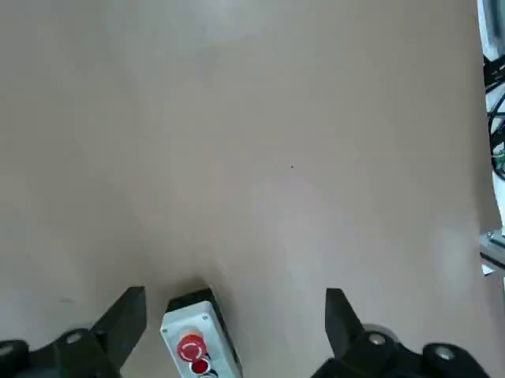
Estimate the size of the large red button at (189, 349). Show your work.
True size ≈ 3.6 cm
Edges: (181, 358), (201, 338)
Size in pixels = √((201 − 181)² + (358 − 338)²) = 28 px
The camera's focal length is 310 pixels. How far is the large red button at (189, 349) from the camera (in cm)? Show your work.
Depth = focal length × true size / size in pixels = 310 × 3.6 / 28 = 39.9 cm
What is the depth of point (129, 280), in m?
0.463
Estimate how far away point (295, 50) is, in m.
0.402
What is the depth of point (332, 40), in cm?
40.2
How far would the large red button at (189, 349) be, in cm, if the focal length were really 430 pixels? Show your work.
Depth = focal length × true size / size in pixels = 430 × 3.6 / 28 = 55.3 cm
